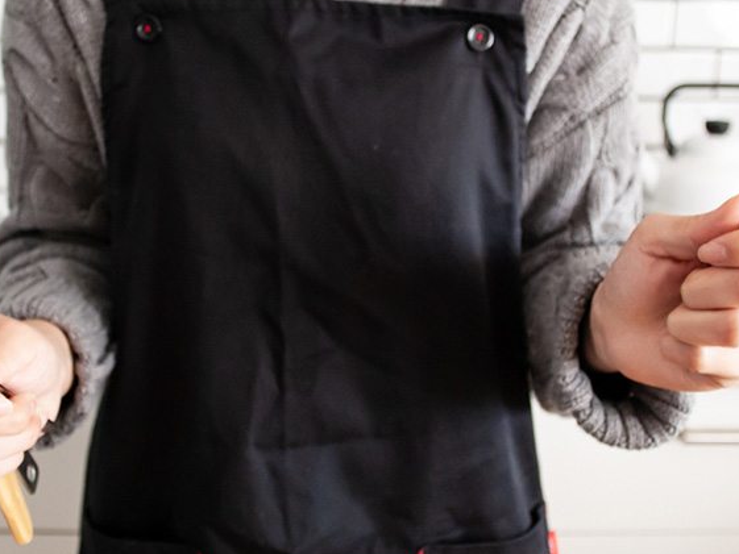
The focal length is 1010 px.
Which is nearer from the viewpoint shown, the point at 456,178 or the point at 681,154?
the point at 456,178

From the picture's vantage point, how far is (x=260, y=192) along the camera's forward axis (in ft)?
2.51

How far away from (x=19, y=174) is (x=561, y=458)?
720 millimetres

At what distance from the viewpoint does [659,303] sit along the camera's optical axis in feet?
2.14

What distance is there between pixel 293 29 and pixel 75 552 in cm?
72

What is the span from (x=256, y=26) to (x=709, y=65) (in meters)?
1.08

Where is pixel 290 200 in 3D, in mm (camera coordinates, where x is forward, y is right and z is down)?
(767, -61, -58)

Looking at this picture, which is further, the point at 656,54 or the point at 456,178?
the point at 656,54

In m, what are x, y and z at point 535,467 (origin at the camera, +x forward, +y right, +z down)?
(0.88, 0.14, 0.16)

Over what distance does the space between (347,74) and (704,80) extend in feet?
3.40

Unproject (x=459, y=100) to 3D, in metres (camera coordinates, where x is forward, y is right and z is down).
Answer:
(0.77, 0.07, -0.13)

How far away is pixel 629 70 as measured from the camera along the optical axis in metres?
0.81

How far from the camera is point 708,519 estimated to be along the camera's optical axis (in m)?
1.25

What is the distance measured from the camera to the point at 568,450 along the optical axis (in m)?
1.23

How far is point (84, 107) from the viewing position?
0.80 metres

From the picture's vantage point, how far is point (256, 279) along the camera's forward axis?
0.78 metres

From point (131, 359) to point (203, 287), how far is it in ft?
0.30

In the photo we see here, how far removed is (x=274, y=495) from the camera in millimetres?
794

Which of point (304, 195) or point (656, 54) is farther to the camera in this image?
point (656, 54)

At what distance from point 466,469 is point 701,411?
0.49 metres

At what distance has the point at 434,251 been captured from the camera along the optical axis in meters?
0.78
